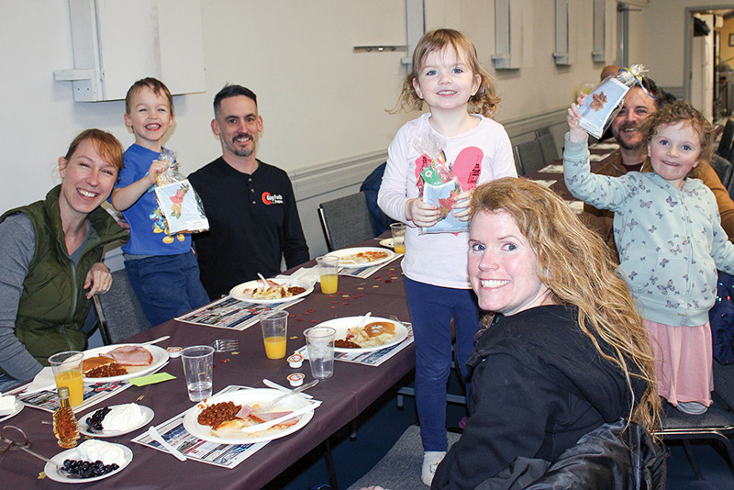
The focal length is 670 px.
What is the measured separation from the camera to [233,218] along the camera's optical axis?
3.31 m

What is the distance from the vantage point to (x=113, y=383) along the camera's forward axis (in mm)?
1864

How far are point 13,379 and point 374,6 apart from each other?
4.07 m

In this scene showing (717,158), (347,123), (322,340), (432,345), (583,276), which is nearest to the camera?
(583,276)

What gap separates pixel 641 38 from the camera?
14062 mm

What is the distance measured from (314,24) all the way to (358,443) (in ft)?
9.73

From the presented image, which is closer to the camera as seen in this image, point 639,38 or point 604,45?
point 604,45

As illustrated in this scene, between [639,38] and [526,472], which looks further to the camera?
[639,38]

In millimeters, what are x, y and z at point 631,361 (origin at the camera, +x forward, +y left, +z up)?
(1367, -541, -239)

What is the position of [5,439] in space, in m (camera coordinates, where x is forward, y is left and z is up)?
(1.55, 0.84, -0.45)

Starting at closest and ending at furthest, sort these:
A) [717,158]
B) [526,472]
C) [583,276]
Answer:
1. [526,472]
2. [583,276]
3. [717,158]

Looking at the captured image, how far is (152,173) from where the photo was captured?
2.49m

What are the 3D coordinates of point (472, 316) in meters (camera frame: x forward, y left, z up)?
(2.30, -0.36, -0.24)

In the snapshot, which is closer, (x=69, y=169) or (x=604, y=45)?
(x=69, y=169)

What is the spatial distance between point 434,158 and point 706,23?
16.1 m

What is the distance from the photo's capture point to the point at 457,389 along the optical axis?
3.57 meters

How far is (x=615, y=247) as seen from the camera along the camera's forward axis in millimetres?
2994

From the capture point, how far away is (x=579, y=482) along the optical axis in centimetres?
103

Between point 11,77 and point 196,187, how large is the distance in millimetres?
923

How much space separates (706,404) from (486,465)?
4.40 ft

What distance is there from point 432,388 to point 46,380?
1187 millimetres

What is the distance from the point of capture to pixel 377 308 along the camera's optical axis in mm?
2449

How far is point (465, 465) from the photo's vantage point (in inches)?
51.7
